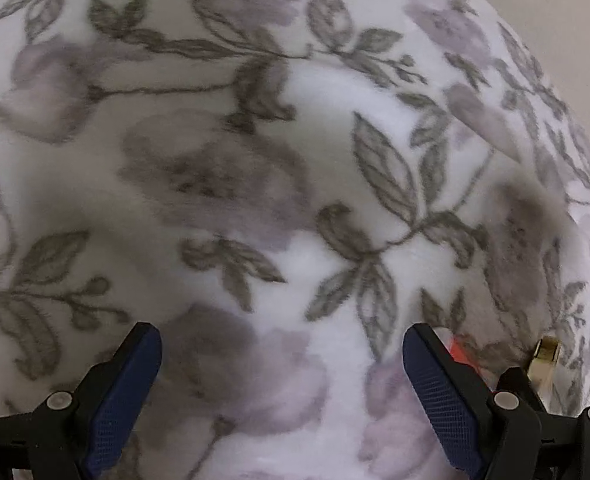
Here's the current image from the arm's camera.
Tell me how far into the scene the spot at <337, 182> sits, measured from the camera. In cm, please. I'd say 15.0 centimetres.
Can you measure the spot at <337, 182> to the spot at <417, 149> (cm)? 5.0 centimetres
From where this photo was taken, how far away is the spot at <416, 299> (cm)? Approximately 15.4 centimetres.
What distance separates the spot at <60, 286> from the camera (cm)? The spot at <60, 286> sits about 10.8 centimetres away.
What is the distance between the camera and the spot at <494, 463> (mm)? Around 53 millimetres.
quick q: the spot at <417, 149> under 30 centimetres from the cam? yes
